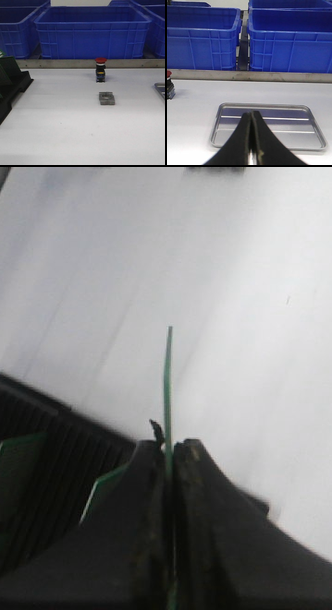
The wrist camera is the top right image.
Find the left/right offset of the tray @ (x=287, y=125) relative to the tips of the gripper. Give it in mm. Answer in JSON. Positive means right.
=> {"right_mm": 86}
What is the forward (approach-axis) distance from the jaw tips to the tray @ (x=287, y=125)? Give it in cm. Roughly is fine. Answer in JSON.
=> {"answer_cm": 23}
